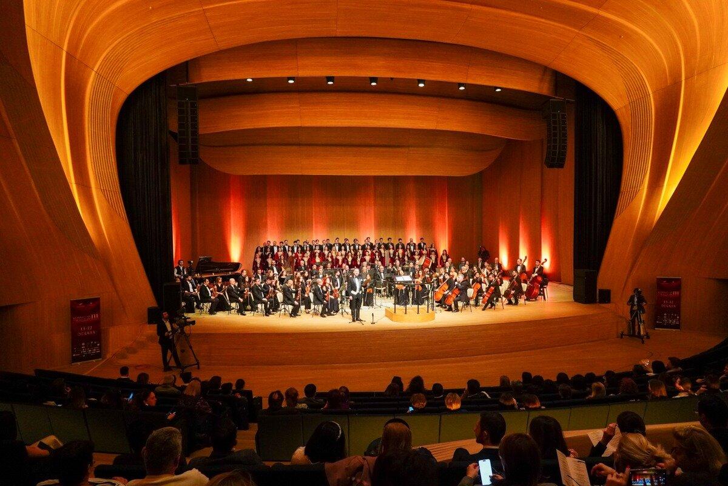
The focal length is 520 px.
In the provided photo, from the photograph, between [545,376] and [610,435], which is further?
[545,376]

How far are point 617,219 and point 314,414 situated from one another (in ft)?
33.6

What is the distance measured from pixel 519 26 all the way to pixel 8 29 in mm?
8105

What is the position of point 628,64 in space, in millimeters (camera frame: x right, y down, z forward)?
(5350, -3605, 10523)

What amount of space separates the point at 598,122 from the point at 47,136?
36.8 feet

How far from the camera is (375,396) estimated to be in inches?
224

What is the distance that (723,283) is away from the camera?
10.6 meters

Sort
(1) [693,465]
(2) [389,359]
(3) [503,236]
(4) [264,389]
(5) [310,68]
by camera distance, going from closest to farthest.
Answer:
(1) [693,465], (4) [264,389], (2) [389,359], (5) [310,68], (3) [503,236]

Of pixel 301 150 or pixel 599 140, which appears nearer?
pixel 599 140

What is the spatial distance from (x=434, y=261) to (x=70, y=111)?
450 inches

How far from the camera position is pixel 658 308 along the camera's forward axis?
11000 millimetres

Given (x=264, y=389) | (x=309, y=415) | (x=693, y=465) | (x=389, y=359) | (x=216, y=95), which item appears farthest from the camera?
(x=216, y=95)

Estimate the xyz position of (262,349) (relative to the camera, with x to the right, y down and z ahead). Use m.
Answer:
(-1.77, 1.86, 9.06)

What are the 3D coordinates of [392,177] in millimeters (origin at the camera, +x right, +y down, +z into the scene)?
(1093, -2496, 19703)

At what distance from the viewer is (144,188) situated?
10695mm

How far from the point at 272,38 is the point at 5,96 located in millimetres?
4758

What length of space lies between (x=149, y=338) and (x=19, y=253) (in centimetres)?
269

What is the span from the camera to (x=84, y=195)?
9.19 meters

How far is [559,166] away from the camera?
11.4 metres

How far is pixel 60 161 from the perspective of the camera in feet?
26.4

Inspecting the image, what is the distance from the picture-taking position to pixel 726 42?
865 centimetres

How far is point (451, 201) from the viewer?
788 inches

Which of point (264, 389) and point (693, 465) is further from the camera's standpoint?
point (264, 389)
